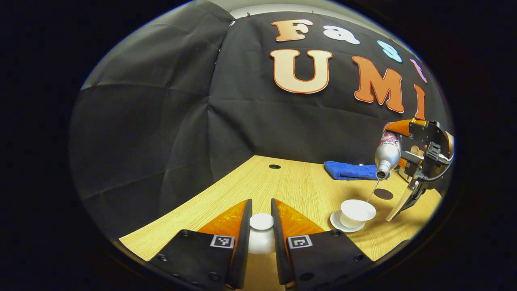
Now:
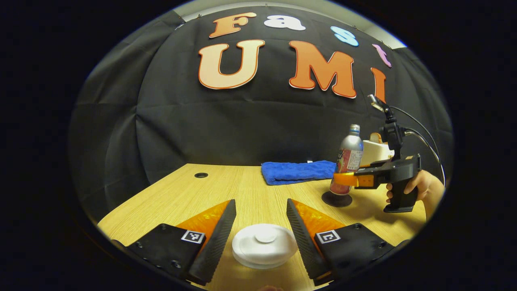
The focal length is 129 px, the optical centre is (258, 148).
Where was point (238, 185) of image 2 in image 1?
[310, 177]
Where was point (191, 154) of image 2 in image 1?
[262, 147]
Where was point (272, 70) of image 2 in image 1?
[340, 82]
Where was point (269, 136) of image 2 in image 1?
[334, 138]
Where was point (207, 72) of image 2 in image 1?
[282, 75]
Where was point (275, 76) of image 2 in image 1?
[342, 87]
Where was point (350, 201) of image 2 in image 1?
[392, 197]
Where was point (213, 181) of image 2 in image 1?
[288, 173]
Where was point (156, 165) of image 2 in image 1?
[223, 154]
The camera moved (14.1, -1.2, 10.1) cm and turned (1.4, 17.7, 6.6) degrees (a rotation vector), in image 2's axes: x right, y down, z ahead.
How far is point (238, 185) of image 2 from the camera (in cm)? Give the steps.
Match in image 1: (310, 177)
Lens distortion: too large to triangulate
Estimated depth ≈ 42.0 cm
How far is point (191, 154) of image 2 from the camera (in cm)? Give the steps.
Match in image 1: (262, 147)
Lens distortion: too large to triangulate
Estimated depth ≈ 58.8 cm
